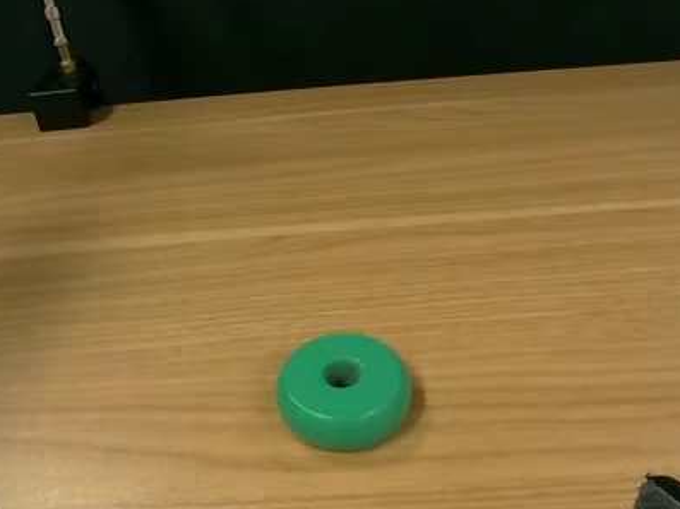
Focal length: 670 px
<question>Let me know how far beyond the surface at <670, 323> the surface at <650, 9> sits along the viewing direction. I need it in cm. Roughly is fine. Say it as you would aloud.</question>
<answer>thirty-four centimetres</answer>
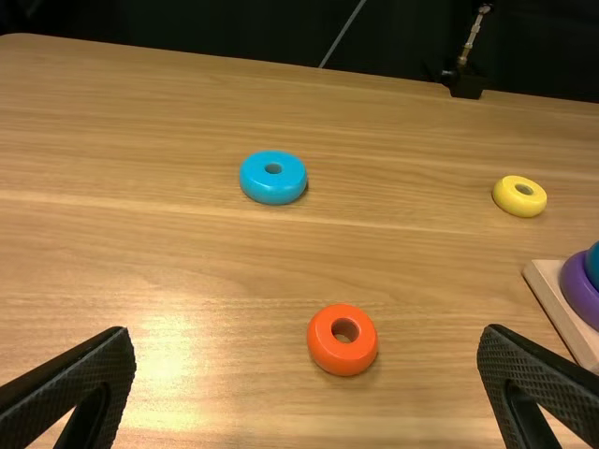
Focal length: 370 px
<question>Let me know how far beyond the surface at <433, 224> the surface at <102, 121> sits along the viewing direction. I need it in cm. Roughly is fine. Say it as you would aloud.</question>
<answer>six centimetres</answer>
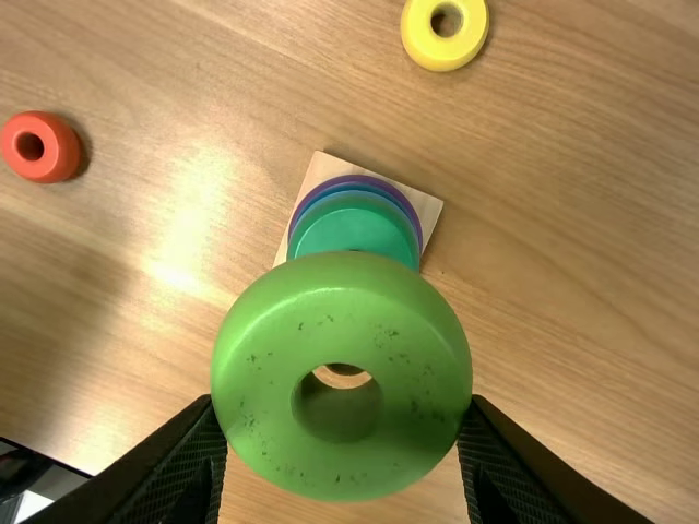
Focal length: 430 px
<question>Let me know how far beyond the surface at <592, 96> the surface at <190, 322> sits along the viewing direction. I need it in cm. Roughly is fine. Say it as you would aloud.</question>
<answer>four centimetres</answer>
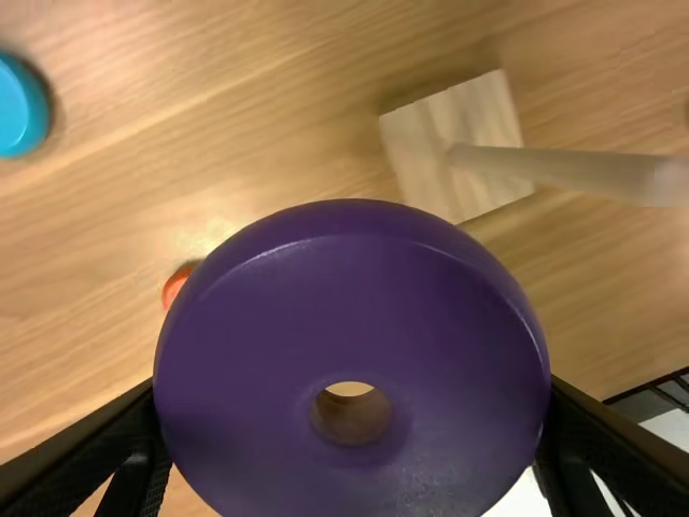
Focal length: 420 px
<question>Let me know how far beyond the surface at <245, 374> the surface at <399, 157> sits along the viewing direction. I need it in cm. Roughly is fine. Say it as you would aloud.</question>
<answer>twenty centimetres</answer>
